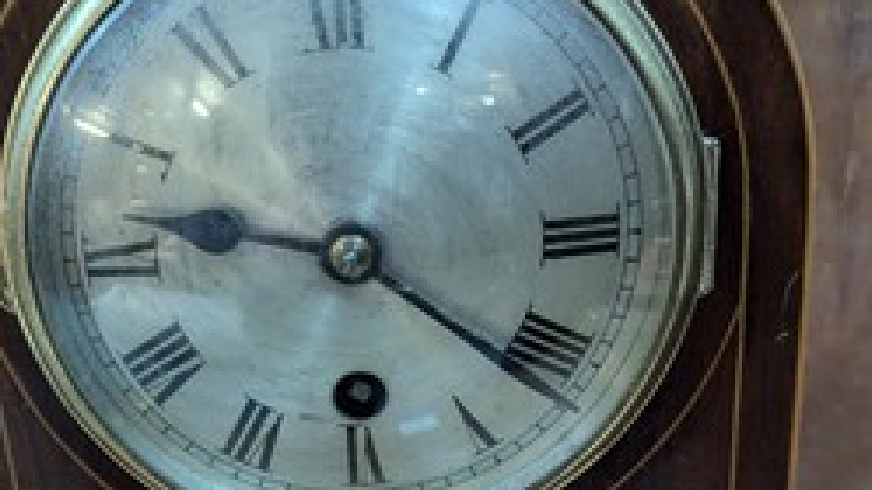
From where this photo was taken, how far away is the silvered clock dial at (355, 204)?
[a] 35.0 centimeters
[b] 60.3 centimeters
a
